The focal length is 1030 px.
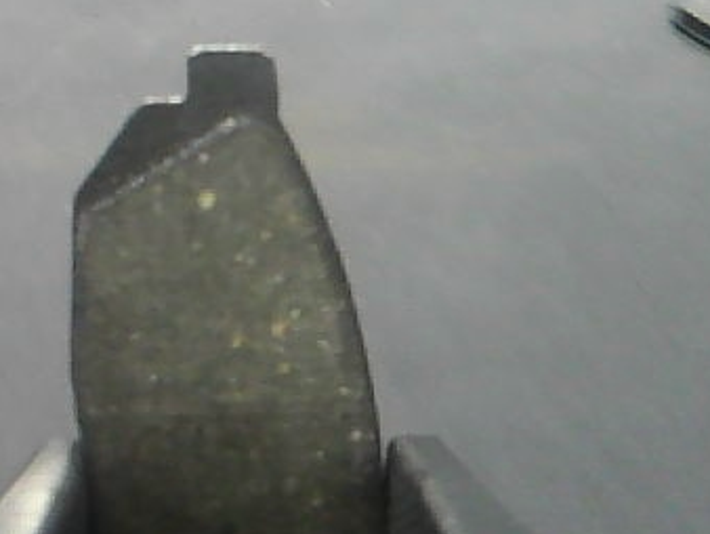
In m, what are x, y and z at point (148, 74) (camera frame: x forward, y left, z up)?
(0.576, 0.117, 0.109)

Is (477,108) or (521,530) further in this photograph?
(477,108)

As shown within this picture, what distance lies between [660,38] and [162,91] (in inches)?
12.08

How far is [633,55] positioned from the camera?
63.6cm

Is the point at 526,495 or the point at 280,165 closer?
the point at 280,165

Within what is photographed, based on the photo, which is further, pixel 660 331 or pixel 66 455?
pixel 660 331

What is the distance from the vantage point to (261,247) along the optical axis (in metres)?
0.121

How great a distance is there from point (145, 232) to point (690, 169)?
0.478 m

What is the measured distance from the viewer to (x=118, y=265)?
119 millimetres

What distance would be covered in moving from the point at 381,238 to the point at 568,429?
0.126 meters

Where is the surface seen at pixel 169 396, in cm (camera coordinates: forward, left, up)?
(11.8, 2.1, -1.5)

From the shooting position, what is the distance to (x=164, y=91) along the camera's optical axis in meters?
0.565

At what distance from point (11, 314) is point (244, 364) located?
335mm

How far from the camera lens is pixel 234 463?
0.119 m

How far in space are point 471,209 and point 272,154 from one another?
0.395 metres

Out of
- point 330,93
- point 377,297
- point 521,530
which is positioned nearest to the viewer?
point 521,530

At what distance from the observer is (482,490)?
113 mm

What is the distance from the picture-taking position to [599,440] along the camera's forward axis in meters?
0.413

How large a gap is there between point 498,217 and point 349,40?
175mm

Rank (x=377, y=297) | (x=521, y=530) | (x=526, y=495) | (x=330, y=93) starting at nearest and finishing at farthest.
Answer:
(x=521, y=530) < (x=526, y=495) < (x=377, y=297) < (x=330, y=93)

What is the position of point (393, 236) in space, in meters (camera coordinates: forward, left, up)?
(0.490, -0.018, 0.014)

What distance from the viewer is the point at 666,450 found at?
16.29 inches

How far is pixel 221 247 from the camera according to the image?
12.0cm
